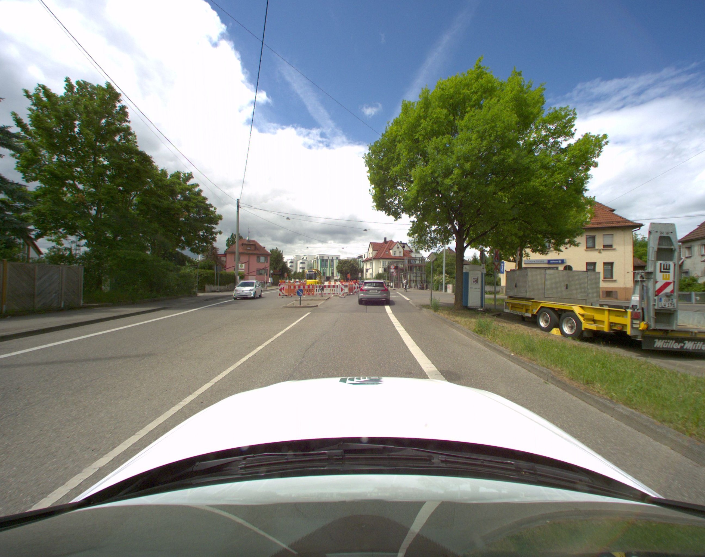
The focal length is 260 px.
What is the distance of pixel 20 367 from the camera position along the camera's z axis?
15.6 ft

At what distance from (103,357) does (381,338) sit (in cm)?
594

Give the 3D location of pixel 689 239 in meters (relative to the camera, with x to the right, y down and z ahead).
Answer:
(36.34, -4.06, 28.85)

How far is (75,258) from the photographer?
1408cm

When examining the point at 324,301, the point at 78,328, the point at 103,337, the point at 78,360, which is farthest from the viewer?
the point at 324,301

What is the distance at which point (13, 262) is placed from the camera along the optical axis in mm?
9700

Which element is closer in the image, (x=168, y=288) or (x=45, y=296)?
(x=45, y=296)

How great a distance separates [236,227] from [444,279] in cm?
2806

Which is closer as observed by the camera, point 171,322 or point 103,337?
point 103,337

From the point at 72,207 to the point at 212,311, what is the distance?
10.2 m

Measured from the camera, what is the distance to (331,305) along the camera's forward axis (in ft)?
50.4

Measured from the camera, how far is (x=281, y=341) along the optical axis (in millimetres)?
6468

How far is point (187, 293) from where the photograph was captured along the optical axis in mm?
21764

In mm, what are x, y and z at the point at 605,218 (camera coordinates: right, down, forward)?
(26498, -6125, 28203)

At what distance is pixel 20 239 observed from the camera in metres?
10.9

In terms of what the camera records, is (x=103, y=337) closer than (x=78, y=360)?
No

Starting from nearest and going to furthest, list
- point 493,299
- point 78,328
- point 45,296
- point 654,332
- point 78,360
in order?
1. point 78,360
2. point 654,332
3. point 78,328
4. point 45,296
5. point 493,299

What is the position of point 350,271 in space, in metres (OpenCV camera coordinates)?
(-1.94, -1.44, 72.98)

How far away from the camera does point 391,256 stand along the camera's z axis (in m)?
72.0

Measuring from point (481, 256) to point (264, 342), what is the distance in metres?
10.5

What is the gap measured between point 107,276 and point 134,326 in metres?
8.28

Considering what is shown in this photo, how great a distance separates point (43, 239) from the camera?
1306cm

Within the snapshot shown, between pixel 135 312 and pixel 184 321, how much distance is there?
3880mm
